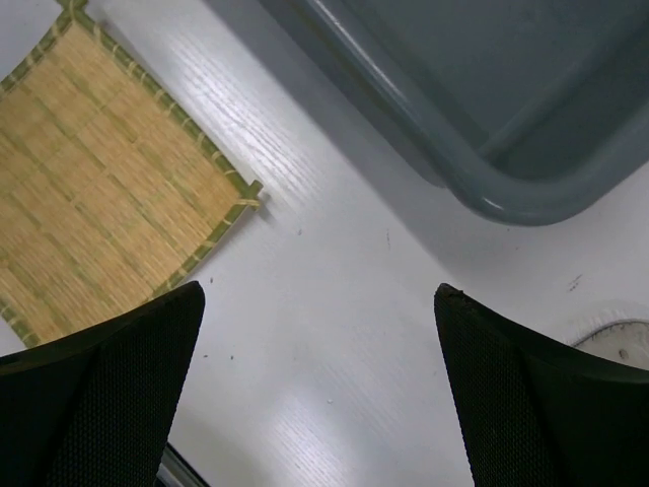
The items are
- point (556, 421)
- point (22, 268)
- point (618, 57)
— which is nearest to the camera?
point (556, 421)

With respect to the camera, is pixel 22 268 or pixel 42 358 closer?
pixel 42 358

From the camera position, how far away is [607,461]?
0.194ft

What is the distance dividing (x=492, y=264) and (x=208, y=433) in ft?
0.884

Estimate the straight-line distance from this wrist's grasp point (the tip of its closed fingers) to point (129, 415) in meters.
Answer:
0.073

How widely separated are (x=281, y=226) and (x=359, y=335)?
108 mm

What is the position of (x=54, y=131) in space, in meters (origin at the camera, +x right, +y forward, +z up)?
(-0.225, 0.317, 0.088)

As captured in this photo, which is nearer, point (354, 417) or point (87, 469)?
point (87, 469)

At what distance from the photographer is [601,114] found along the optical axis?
0.215 meters

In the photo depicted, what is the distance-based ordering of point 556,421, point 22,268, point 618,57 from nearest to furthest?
point 556,421 → point 618,57 → point 22,268

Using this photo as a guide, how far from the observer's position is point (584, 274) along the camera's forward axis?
1.073 ft

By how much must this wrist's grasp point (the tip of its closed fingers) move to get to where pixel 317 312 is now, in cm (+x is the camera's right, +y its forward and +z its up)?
(-0.7, 17.4, -3.9)

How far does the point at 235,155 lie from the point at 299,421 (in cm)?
22.2

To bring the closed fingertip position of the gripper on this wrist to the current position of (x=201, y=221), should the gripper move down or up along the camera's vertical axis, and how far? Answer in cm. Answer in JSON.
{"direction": "up", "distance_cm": 3.4}

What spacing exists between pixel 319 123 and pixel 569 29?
0.215m

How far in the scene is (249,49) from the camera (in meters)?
0.323

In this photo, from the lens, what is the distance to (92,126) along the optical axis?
1.045ft

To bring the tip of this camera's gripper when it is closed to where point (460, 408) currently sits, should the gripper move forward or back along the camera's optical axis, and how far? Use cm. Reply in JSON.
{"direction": "back", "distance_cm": 3.0}

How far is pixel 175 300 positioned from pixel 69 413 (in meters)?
0.051

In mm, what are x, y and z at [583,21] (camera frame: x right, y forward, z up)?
(202, 318, 177)

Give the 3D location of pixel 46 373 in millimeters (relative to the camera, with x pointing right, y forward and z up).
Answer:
(-51, 69, -23)

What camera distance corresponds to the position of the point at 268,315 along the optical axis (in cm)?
32.2

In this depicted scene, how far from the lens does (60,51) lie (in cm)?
31.8

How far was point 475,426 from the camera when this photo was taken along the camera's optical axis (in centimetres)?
10.7

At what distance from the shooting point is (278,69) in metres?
0.323

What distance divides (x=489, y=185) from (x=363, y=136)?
0.525 feet

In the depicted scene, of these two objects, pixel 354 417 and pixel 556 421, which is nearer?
pixel 556 421
